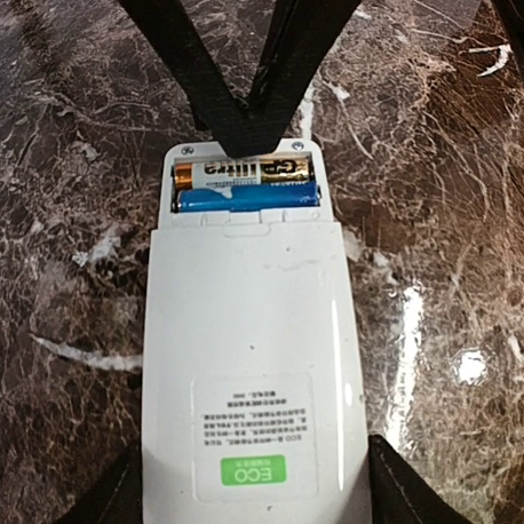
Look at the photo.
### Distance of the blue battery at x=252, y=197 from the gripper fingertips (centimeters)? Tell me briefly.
Right now, the blue battery at x=252, y=197 is 7.4cm from the gripper tips.

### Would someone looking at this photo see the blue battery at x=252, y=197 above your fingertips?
Yes.

